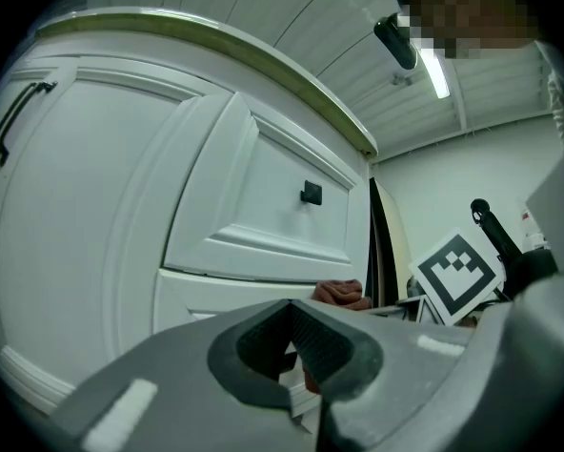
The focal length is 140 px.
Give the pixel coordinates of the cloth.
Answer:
(338, 293)

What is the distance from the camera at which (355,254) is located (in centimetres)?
25.0

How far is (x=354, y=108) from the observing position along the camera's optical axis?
5.762 feet

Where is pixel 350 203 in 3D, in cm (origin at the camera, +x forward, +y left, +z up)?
(25.6, -13.0, 4.3)

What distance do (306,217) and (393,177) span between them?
3.014 m

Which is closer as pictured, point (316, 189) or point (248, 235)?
point (248, 235)

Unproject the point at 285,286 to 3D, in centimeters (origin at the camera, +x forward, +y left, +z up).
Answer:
(16.0, -0.4, -7.1)

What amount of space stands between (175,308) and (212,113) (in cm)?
20.5

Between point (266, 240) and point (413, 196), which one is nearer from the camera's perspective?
point (266, 240)

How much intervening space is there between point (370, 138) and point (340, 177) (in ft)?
0.621

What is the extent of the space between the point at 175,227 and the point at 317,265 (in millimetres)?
171

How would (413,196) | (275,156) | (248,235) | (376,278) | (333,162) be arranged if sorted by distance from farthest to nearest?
(413,196) → (376,278) → (333,162) → (275,156) → (248,235)

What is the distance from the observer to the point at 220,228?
0.130 metres

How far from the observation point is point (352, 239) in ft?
0.812

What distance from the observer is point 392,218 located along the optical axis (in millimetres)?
1675

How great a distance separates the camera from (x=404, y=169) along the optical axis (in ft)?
6.719

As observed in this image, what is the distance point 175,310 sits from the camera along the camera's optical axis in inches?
3.80

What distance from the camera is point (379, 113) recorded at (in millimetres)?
1667
